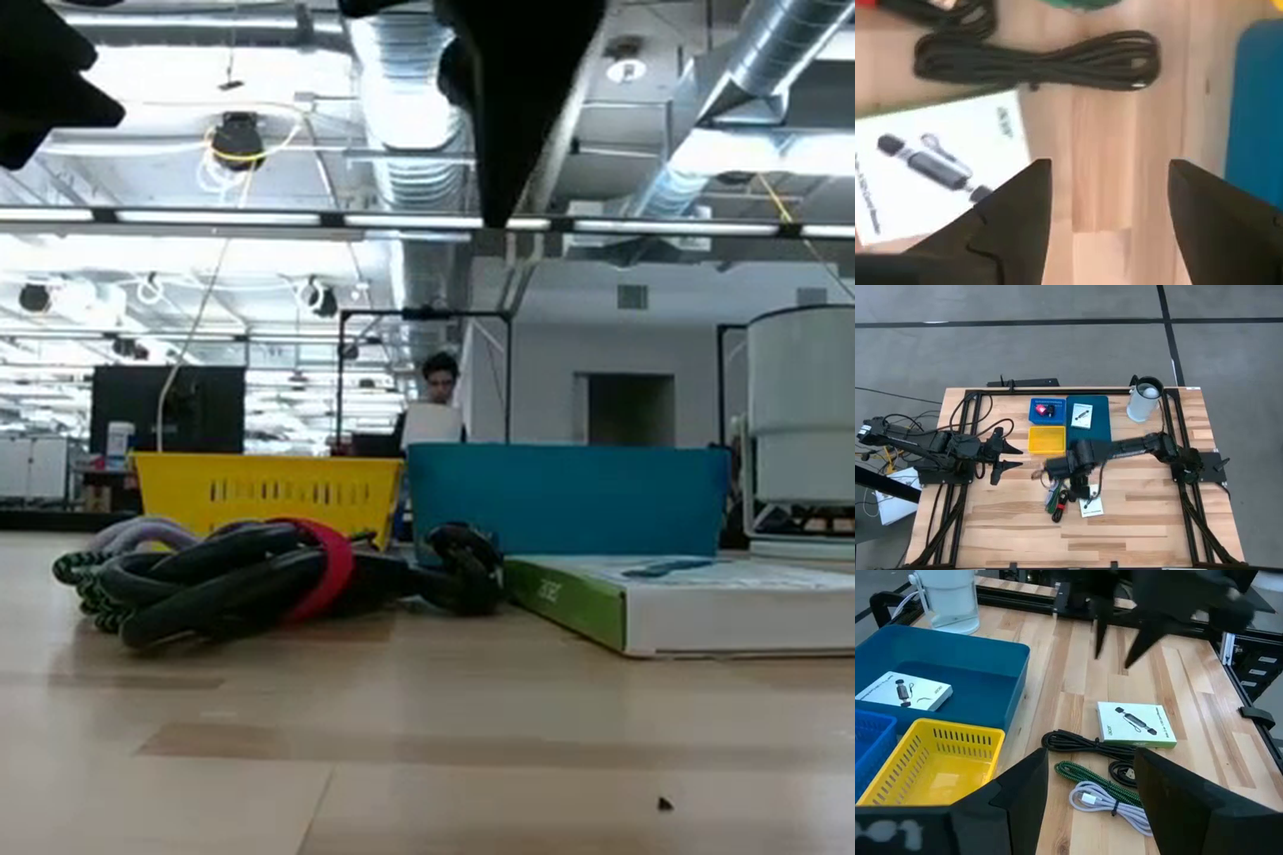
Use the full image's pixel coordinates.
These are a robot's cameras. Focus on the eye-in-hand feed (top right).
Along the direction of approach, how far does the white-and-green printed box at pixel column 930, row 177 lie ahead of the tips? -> 4.7 in
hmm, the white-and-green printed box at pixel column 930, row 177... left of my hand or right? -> Left
